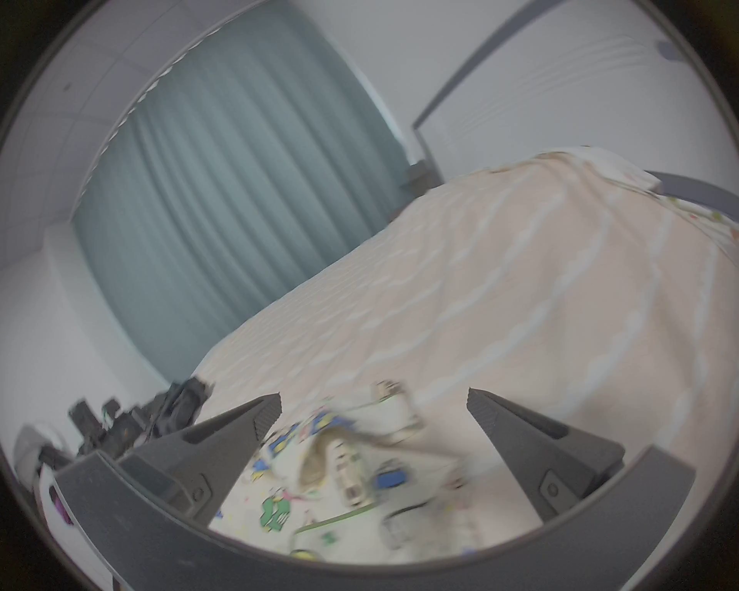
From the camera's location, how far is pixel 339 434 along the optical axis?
12.5 centimetres

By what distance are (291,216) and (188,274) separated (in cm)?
102.9

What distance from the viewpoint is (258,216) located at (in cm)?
127.5

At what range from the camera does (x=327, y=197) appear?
131.0 cm

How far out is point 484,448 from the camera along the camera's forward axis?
0.364 ft

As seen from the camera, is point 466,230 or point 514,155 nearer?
point 466,230

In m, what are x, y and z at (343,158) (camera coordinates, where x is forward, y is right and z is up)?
(1.229, -0.178, 0.962)

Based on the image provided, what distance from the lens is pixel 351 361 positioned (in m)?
0.278

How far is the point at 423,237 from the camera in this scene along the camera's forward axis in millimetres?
422

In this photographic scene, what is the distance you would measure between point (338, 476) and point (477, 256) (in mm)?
289

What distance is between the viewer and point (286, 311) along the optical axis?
2.579ft

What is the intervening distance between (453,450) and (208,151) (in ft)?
6.385

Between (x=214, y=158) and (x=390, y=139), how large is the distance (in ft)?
4.281

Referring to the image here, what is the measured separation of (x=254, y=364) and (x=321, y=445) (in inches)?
18.34

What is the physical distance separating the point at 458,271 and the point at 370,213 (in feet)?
4.172

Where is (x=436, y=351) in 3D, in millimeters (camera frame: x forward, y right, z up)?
(210, 74, -61)

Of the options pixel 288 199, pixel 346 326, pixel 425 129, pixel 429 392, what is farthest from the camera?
pixel 288 199

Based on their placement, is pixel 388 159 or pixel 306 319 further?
pixel 388 159

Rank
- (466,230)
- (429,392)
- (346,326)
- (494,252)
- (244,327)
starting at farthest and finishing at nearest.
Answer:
1. (244,327)
2. (346,326)
3. (466,230)
4. (494,252)
5. (429,392)

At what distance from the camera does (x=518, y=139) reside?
1.354 ft

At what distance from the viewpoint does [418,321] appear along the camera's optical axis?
0.264 meters

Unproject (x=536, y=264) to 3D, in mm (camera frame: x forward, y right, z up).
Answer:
(177, 183, 34)
